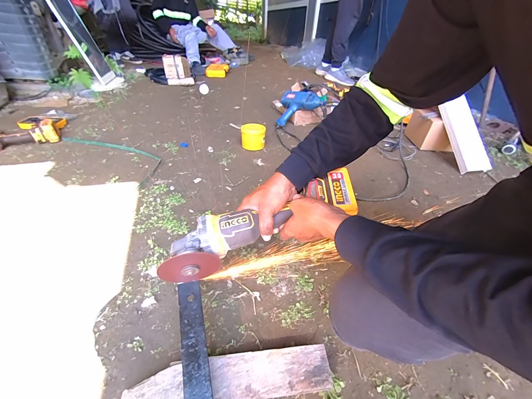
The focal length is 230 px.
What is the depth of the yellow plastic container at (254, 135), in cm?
110.7
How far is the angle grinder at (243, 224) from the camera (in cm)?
42.9
